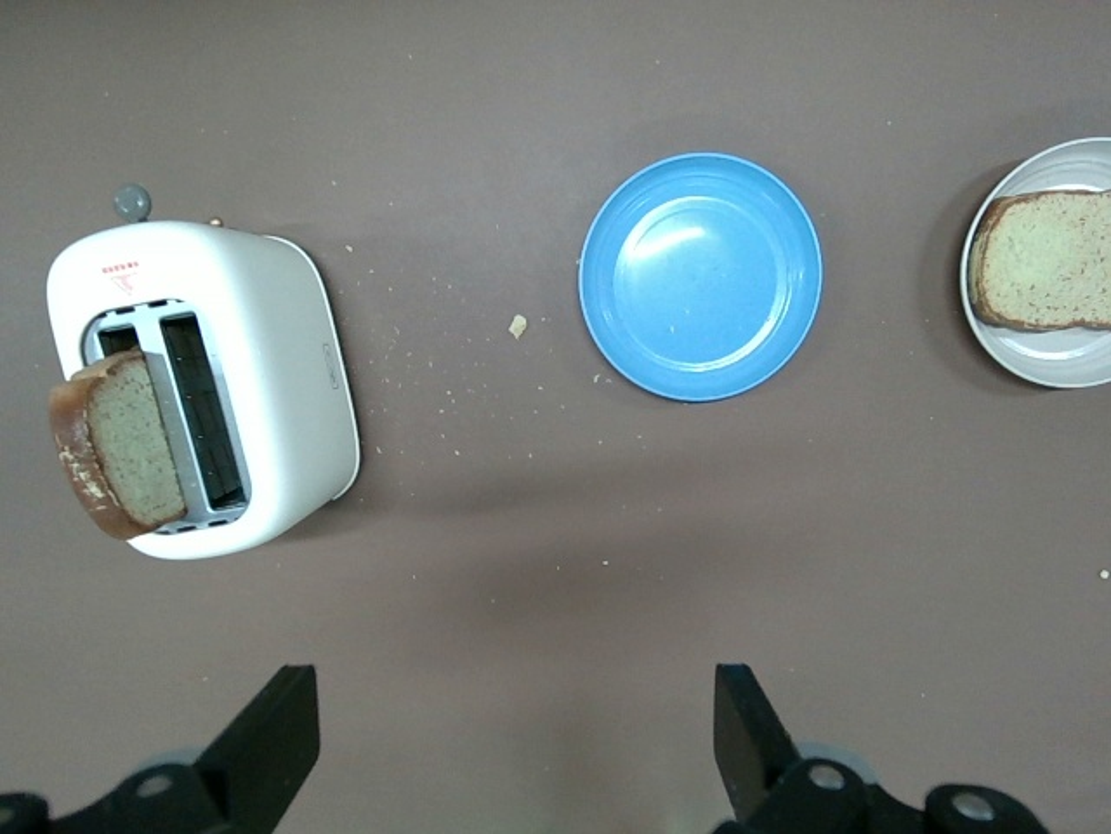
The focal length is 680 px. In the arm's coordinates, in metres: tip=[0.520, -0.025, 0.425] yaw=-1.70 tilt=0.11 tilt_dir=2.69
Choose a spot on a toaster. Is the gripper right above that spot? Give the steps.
Toaster: pixel (226, 311)
Going straight down, the gripper lands at: (566, 402)
Error right in the image ≈ -0.210 m
Error up in the image ≈ 0.086 m
Image right, in the arm's axes = (cos(yaw), sin(yaw)) = (cos(-1.70), sin(-1.70)) = (-0.129, -0.992)
Image up, in the arm's axes = (-sin(yaw), cos(yaw)) = (0.992, -0.129)
Move = error right × image right + error up × image up = -0.210 × (-0.129, -0.992) + 0.086 × (0.992, -0.129) = (0.112, 0.197) m
New position = tip + move = (0.520, -0.025) + (0.112, 0.197) = (0.632, 0.172) m
Length of the move = √(0.112² + 0.197²) = 0.227 m
Lined up (within 0.02 m)? 0.227 ≥ 0.02, so no
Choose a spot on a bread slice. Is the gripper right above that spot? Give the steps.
Bread slice: pixel (106, 417)
Going straight down, the gripper lands at: (566, 402)
Error right in the image ≈ -0.258 m
Error up in the image ≈ 0.027 m (measured in the arm's xy plane; from this camera angle, the point appears below the landing spot)
Image right, in the arm's axes = (cos(yaw), sin(yaw)) = (cos(-1.70), sin(-1.70)) = (-0.129, -0.992)
Image up, in the arm's axes = (-sin(yaw), cos(yaw)) = (0.992, -0.129)
Move = error right × image right + error up × image up = -0.258 × (-0.129, -0.992) + 0.027 × (0.992, -0.129) = (0.060, 0.252) m
New position = tip + move = (0.520, -0.025) + (0.060, 0.252) = (0.580, 0.227) m
Length of the move = √(0.060² + 0.252²) = 0.259 m
Lined up (within 0.02 m)? 0.259 ≥ 0.02, so no
